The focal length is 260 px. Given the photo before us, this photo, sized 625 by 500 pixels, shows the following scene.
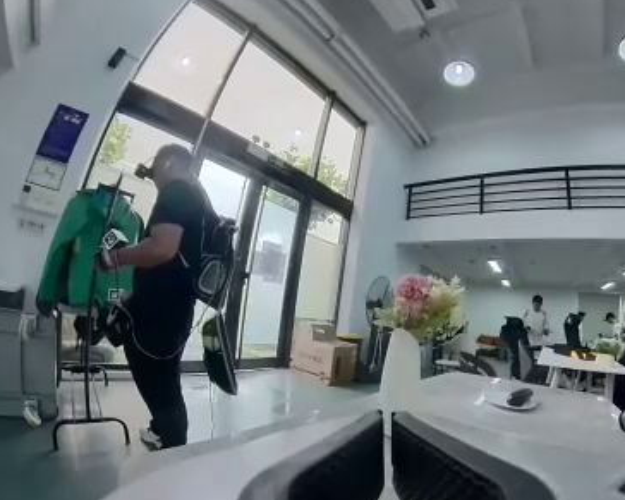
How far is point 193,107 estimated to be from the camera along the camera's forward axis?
265.5cm

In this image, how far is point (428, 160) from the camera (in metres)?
4.714

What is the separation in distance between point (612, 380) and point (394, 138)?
4.886m

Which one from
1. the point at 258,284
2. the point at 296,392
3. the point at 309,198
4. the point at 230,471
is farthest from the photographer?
the point at 309,198

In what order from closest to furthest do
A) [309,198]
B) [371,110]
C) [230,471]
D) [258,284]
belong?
[230,471]
[258,284]
[309,198]
[371,110]

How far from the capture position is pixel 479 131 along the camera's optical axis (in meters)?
4.023

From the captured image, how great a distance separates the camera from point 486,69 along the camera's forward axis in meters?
3.637

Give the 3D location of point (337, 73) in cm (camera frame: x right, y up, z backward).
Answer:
(25.0, 268.3, -363.4)

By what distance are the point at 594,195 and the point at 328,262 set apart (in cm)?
423.0

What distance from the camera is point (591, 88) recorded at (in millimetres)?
2470

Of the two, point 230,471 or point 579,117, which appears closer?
point 230,471

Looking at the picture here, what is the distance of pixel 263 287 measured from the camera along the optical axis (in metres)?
3.152

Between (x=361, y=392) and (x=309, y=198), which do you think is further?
(x=309, y=198)

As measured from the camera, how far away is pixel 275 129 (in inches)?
132.72

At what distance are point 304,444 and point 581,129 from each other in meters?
5.363

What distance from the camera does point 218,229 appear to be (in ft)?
3.927

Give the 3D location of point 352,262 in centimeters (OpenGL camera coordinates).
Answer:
(59.8, -17.5, -388.0)

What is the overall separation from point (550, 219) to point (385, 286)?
2.663m

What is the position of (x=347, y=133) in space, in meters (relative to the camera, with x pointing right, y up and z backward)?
(0.534, 2.017, -4.335)

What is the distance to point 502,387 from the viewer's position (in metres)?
0.643

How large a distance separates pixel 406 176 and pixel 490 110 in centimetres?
205.4

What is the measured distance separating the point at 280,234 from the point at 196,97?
6.033 ft

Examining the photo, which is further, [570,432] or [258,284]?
[258,284]
